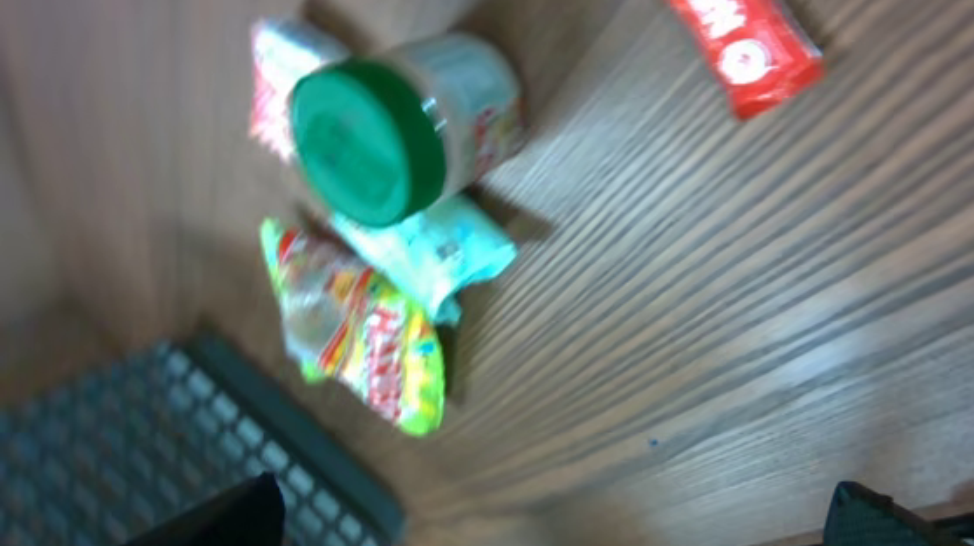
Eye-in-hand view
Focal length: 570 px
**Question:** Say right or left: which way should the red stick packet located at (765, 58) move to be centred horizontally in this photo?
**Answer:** left

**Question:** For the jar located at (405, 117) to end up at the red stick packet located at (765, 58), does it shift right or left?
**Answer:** right

